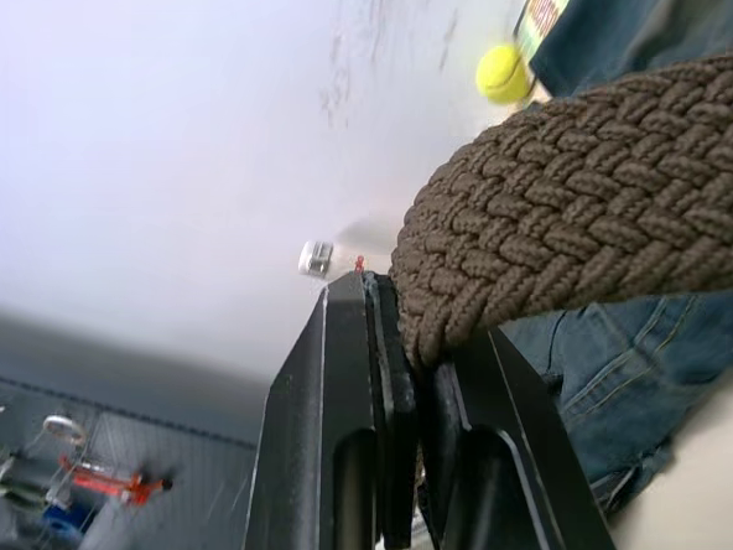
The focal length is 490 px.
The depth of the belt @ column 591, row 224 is 63 mm.
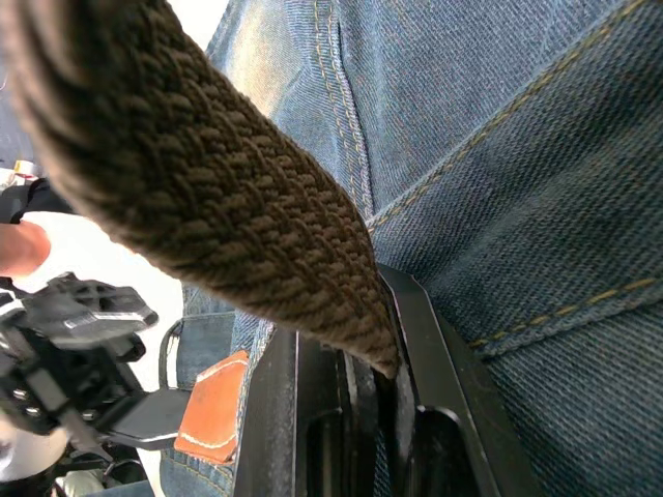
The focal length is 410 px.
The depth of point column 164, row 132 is 54 mm.
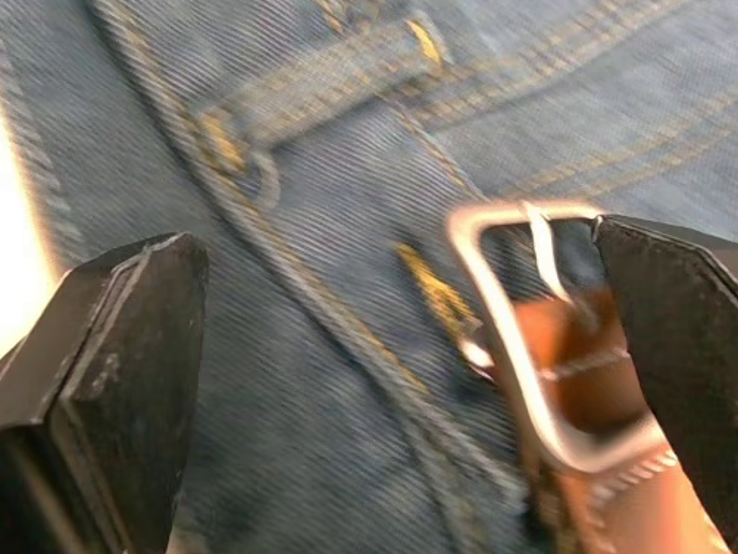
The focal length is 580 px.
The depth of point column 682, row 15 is 167 mm.
